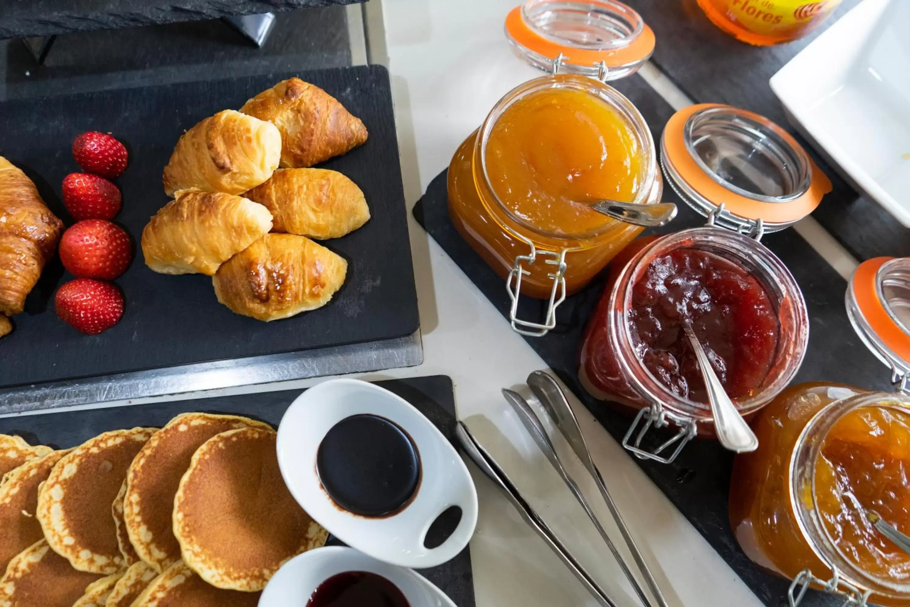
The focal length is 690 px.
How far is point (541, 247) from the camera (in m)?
0.372
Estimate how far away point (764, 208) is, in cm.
41.9
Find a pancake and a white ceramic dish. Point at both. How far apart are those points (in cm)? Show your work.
Pancake: at (239, 511), depth ≈ 40.3 cm
White ceramic dish: at (398, 525), depth ≈ 38.1 cm
Difference across the image ≈ 9.4 cm
Depth difference = 40.3 - 38.1 = 2.2 cm
Distance = √(difference across the image² + depth difference²) = √(9.4² + 2.2²) = 9.7 cm
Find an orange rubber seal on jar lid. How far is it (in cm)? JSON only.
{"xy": [725, 193], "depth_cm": 42.1}
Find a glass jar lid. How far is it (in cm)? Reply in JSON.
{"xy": [739, 167], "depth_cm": 46.4}
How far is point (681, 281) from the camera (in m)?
0.364
